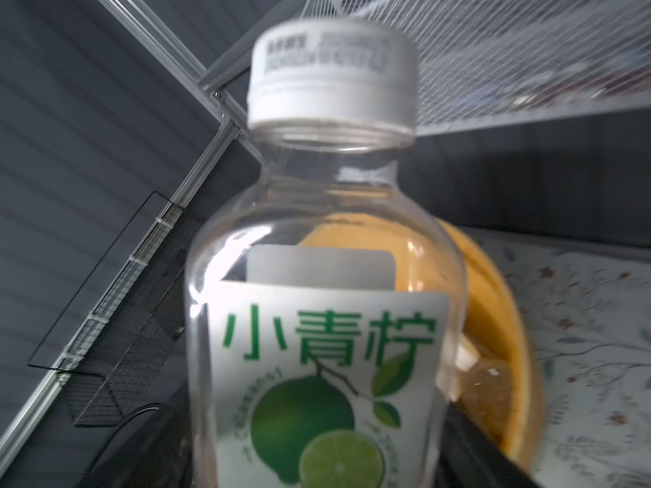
depth at the spot at pixel [31, 211]: 44.8 centimetres
camera depth of the spot at pixel [634, 311]: 37.4 centimetres
spatial distance the spot at pixel [549, 340] to the spot at pixel [542, 257]: 12.5 centimetres
the spot at pixel [76, 147] observed depth: 47.3 centimetres
the spot at pixel [542, 257]-the spot at pixel [237, 179] closer to camera: the spot at pixel [542, 257]
the spot at pixel [595, 41]–the spot at pixel [31, 211] distance: 72.9 centimetres
the spot at pixel [595, 41] distance from viewpoint: 16.6 centimetres
